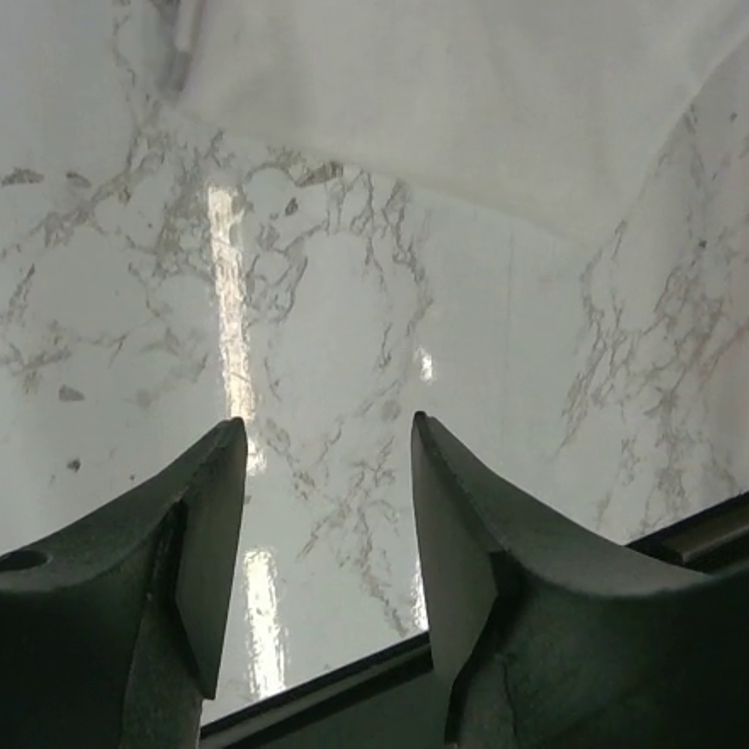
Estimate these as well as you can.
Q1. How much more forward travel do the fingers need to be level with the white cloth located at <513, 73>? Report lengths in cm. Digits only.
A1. 23.8

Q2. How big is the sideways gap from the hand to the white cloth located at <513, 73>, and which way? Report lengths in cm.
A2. right by 9.4

